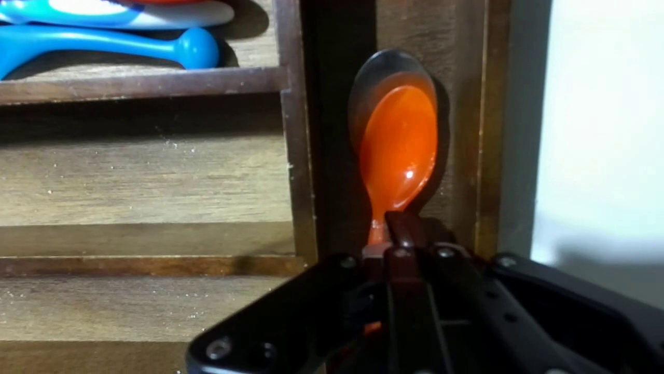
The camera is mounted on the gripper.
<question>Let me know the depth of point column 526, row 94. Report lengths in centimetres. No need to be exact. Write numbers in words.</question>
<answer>Eighteen centimetres.</answer>
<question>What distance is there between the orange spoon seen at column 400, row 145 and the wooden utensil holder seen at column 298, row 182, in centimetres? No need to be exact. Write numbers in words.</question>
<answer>Five centimetres.</answer>
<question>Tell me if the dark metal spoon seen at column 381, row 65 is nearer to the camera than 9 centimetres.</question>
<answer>No.</answer>
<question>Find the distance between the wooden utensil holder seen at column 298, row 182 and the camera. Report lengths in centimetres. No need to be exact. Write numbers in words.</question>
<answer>Fourteen centimetres.</answer>
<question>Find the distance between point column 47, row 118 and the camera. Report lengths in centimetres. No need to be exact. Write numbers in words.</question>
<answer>Nineteen centimetres.</answer>
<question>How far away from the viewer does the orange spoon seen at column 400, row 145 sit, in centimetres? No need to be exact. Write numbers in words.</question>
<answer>Sixteen centimetres.</answer>
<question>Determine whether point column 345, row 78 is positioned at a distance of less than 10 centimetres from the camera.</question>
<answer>No.</answer>
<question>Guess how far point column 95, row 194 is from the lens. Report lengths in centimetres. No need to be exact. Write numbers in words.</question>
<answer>Twenty centimetres.</answer>
